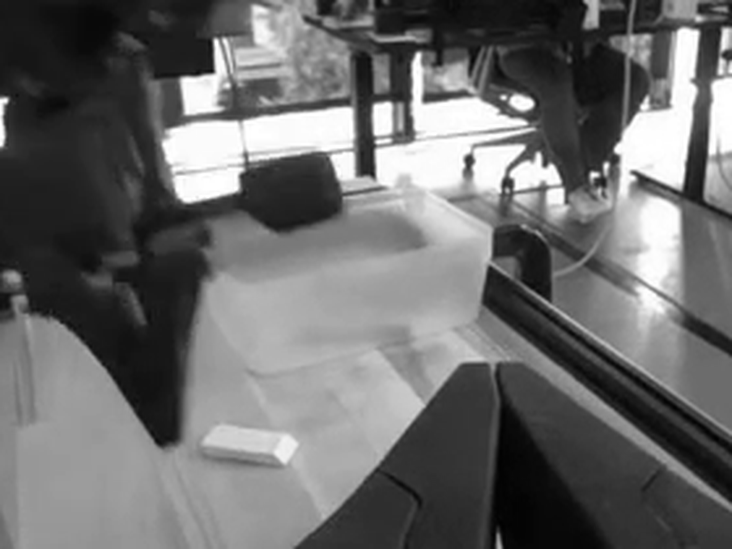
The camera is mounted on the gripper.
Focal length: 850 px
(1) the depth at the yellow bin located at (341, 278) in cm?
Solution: 53.5
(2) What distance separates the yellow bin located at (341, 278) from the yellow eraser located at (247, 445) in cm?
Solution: 12.4
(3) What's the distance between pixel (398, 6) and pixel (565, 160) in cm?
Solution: 112.6
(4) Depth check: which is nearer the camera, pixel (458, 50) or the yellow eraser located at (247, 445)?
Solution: yellow eraser located at (247, 445)
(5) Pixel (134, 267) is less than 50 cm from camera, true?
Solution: yep
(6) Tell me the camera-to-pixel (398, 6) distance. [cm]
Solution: 241.4
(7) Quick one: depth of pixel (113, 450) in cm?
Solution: 47.5
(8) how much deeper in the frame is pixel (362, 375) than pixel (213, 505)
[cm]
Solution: 11.2
